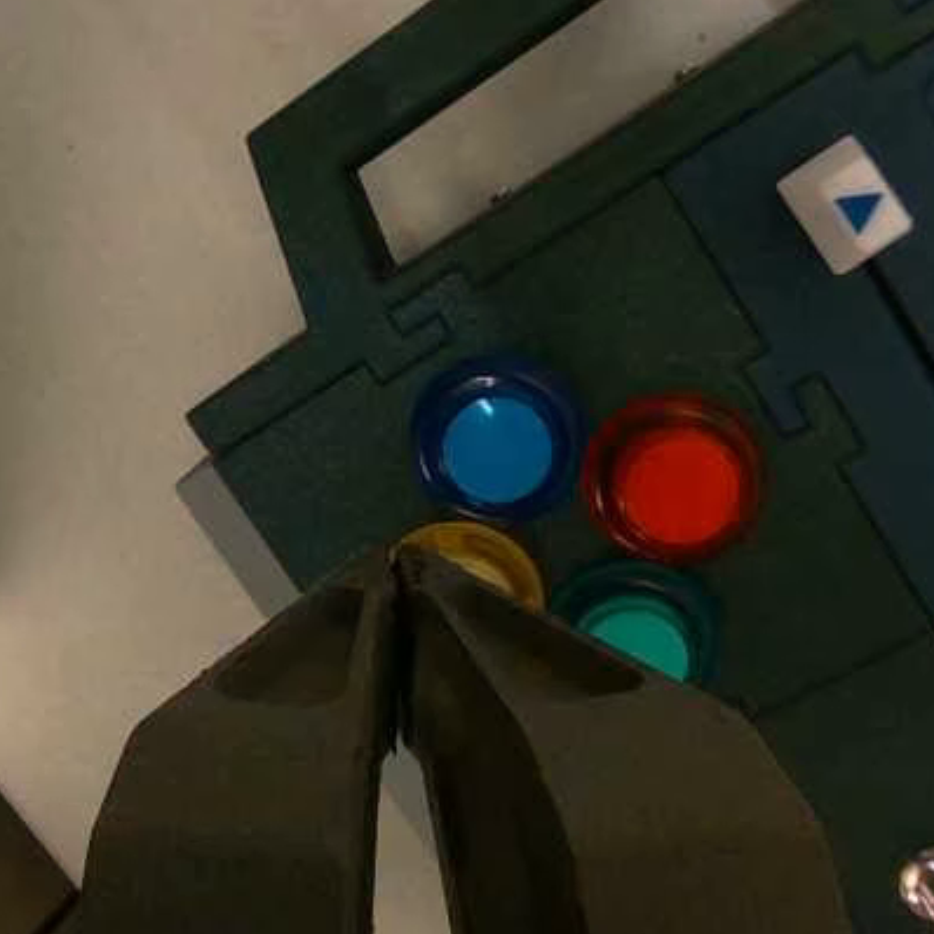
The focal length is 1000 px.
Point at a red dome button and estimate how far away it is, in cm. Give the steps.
Pixel: (677, 486)
Edge pixels: (583, 466), (759, 489)
Size in the image = √((759 - 583)² + (489 - 466)²) = 177 px
Physical size ≈ 3.1 cm
Distance = focal length × physical size / size in the image = 1000 × 3.1 / 177 = 17.5 cm
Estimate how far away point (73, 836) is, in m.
0.33
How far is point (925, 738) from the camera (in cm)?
18.9
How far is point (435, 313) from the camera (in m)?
0.18
